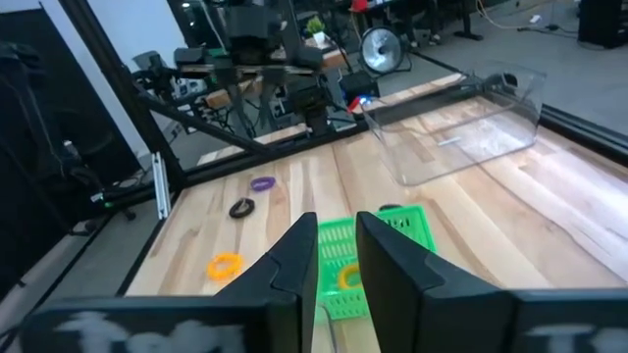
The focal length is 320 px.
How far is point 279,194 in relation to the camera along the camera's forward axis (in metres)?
0.614

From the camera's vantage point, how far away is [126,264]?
7.001 feet

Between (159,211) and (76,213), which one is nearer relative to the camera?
(159,211)

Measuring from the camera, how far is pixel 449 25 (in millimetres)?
4787

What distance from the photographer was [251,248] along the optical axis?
1.638ft

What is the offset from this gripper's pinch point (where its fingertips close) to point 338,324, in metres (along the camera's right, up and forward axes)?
(0.017, -0.143, 0.233)

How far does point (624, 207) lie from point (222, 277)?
19.91 inches

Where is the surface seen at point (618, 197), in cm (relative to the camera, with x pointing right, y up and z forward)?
(35.6, -2.8, 36.8)

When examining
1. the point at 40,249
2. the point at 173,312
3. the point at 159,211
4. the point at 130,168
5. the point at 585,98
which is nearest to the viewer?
the point at 173,312

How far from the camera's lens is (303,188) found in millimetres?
608

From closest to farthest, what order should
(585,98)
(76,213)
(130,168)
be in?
(585,98) < (76,213) < (130,168)

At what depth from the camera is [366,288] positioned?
95mm

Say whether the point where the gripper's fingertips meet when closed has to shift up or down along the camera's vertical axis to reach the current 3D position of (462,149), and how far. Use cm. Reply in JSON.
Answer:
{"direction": "up", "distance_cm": 5.7}

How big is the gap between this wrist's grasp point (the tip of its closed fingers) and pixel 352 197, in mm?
428

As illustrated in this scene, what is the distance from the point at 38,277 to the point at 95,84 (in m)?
1.795

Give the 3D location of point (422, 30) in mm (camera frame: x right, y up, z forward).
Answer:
(1594, 2080, 4615)

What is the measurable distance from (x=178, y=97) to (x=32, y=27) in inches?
77.62

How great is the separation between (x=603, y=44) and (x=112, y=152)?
15.047ft

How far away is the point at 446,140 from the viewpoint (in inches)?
19.35

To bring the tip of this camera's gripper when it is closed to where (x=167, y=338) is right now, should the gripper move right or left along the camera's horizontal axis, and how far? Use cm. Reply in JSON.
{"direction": "left", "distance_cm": 2.7}

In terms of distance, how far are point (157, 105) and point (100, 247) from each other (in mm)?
2323

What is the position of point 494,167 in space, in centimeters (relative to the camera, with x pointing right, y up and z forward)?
(27.8, 1.0, 48.8)

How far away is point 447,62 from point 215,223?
374.9 cm

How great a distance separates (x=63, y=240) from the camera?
2.702 m

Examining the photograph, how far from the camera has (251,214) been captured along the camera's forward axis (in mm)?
585

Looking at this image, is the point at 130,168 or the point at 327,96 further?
the point at 130,168
